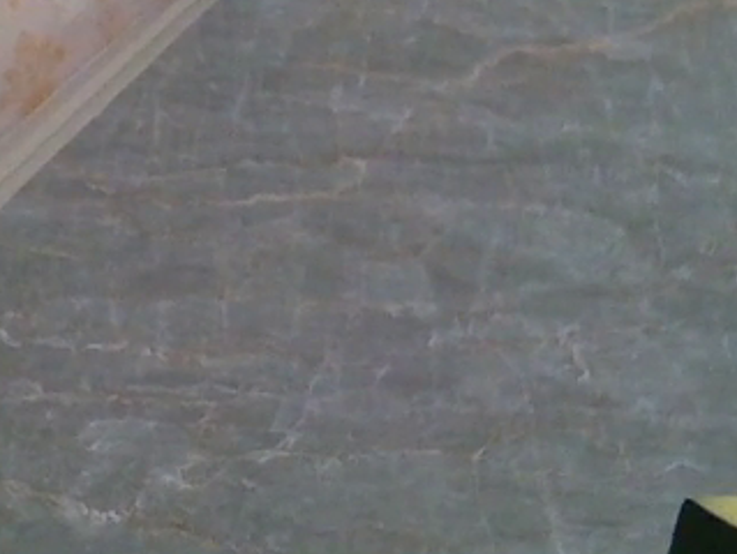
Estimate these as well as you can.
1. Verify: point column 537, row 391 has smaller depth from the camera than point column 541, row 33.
Yes
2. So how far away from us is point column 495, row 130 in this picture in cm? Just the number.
39.6
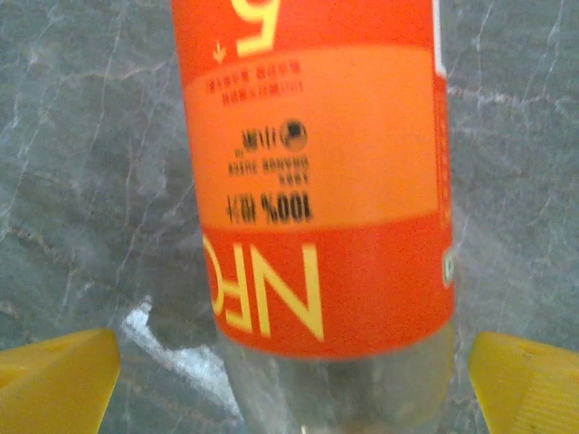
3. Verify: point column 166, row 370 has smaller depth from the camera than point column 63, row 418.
No
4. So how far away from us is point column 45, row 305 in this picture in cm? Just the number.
12.3
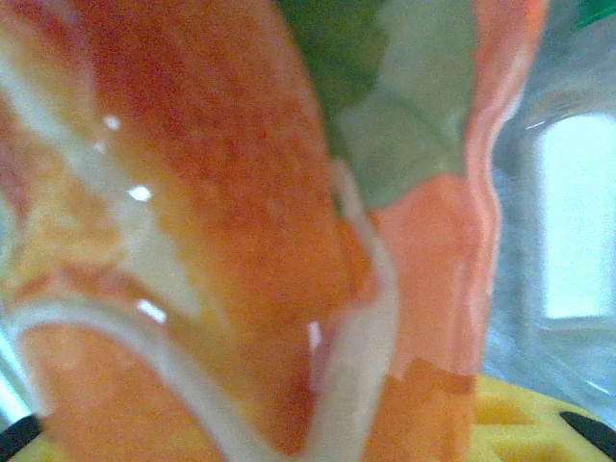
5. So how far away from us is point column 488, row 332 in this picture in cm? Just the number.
15.1
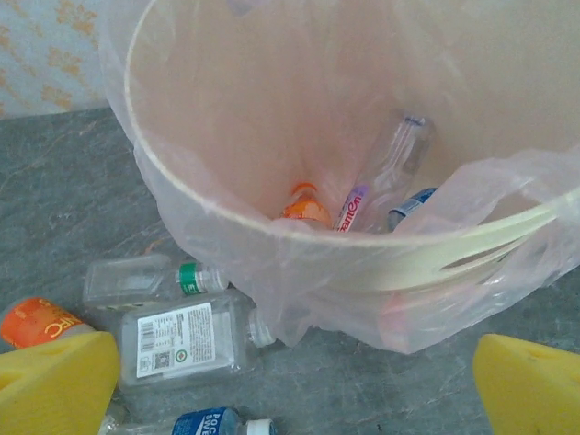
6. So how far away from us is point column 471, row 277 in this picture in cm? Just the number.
16.5
